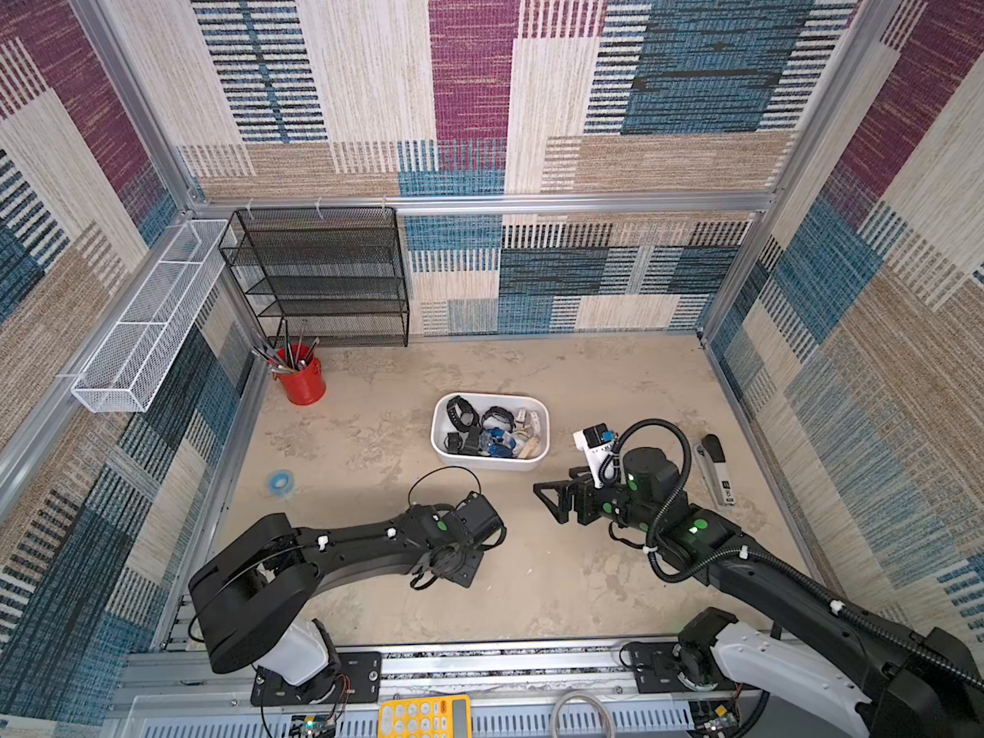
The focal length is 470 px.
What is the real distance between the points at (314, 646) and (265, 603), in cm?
21.7
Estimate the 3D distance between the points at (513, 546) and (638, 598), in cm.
23.5
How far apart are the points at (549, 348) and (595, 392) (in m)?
0.177
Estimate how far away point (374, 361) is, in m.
1.188
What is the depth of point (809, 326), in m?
0.903
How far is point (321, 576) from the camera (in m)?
0.466
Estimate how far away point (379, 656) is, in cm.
76.9
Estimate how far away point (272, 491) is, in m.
0.953
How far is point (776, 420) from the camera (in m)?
1.007
